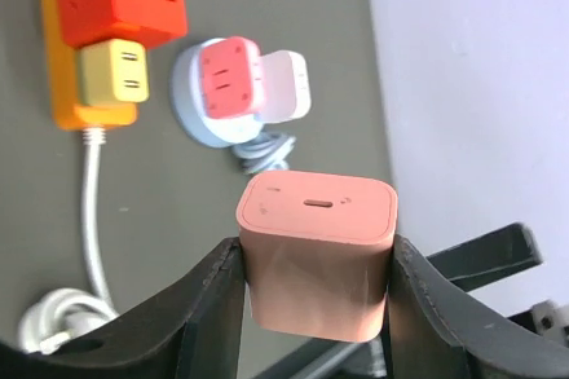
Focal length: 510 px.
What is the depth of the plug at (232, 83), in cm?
42.6
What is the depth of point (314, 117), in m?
0.649
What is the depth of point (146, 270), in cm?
41.8
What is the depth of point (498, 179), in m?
0.780
